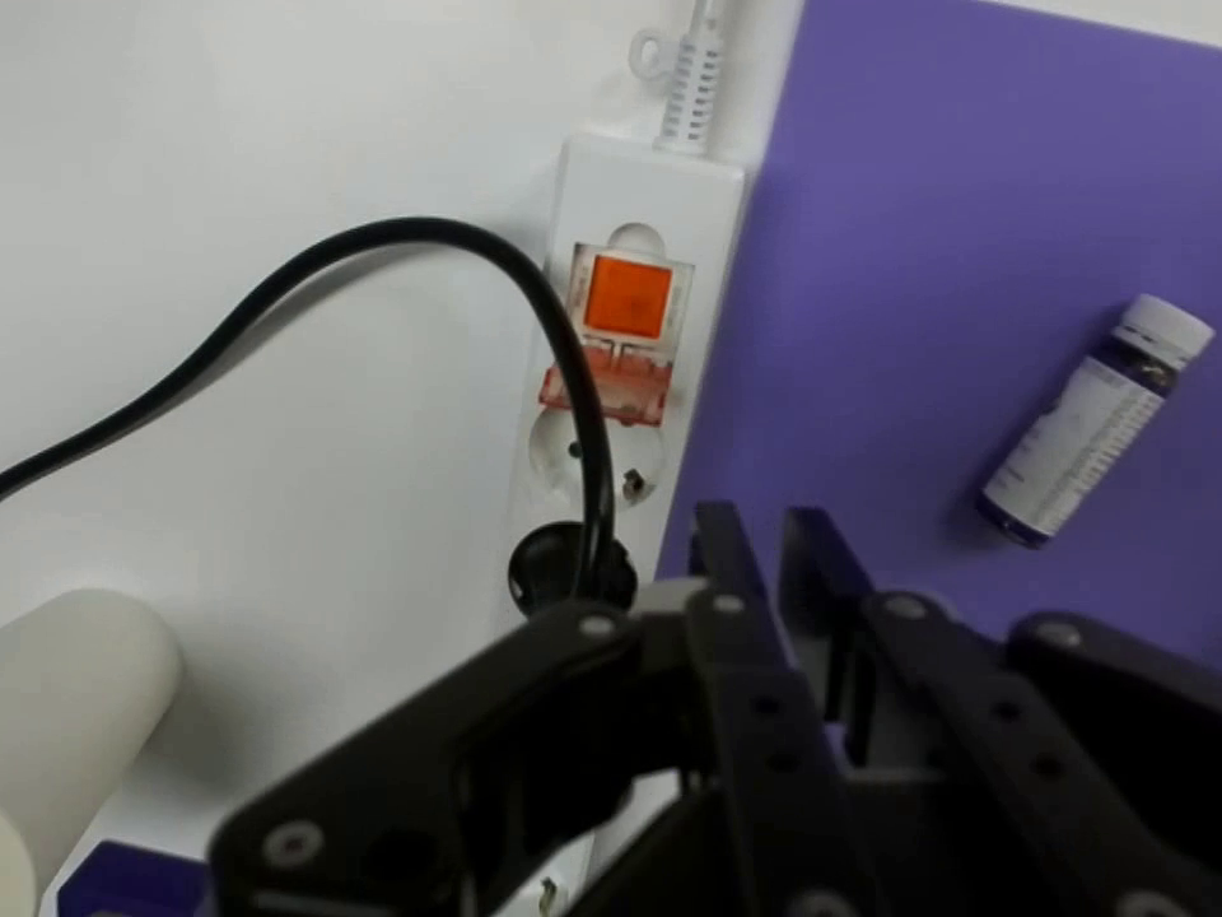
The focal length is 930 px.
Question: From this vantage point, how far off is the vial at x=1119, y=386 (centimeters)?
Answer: 26.2 centimeters from the camera.

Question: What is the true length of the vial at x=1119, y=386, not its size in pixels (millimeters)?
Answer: Roughly 78 millimeters at its longest.

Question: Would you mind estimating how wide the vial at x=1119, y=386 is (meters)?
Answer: Probably around 0.023 meters.

